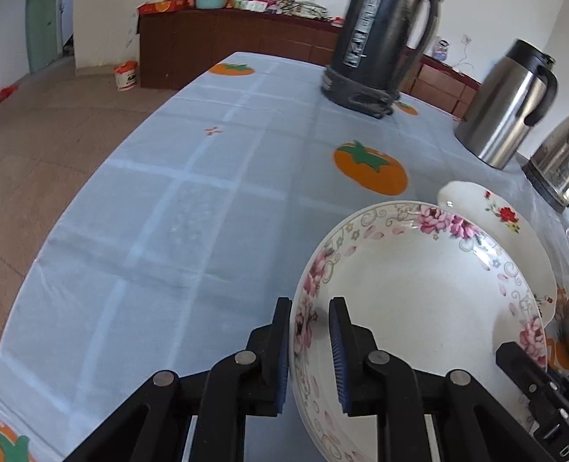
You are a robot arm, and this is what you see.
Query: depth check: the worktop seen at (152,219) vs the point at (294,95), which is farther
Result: That's the point at (294,95).
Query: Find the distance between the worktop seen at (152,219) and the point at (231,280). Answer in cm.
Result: Best guess: 8.4 centimetres.
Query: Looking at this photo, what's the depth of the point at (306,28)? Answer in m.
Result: About 1.557 metres from the camera.
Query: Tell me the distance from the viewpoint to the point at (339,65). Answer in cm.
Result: It's 34.7 centimetres away.
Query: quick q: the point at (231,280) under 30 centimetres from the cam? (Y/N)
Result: Y.
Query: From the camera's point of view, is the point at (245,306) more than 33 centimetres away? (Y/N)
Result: N.
